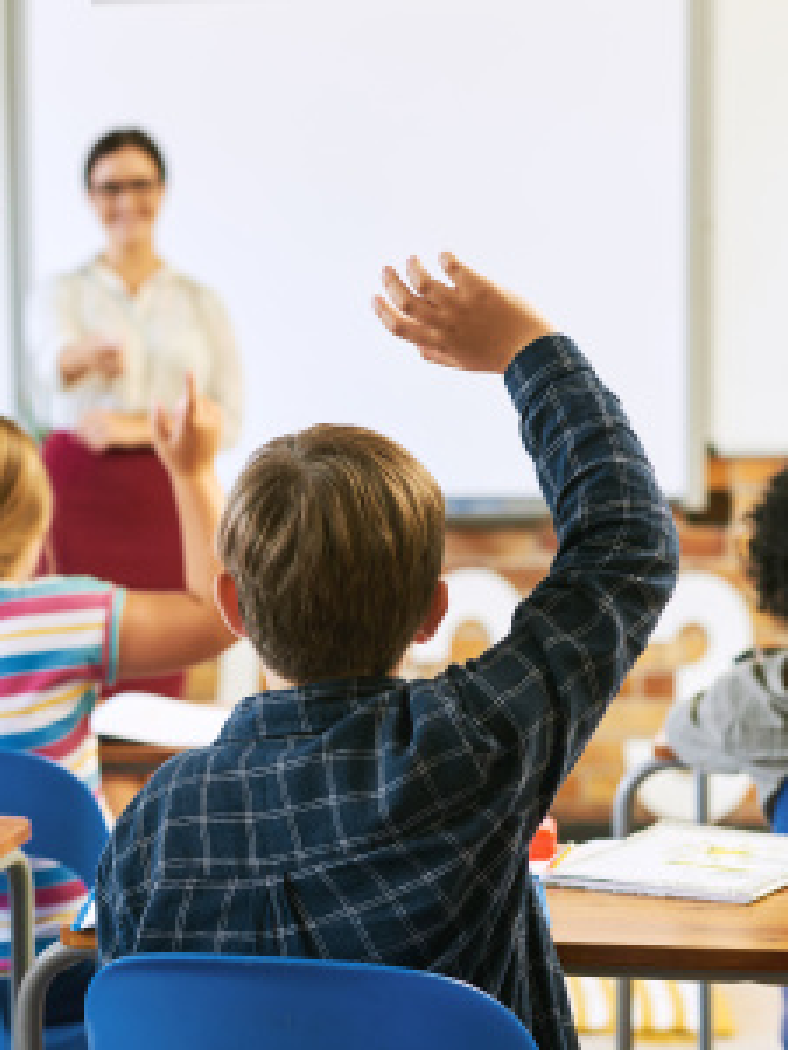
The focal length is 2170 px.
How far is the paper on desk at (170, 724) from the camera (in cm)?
280.2
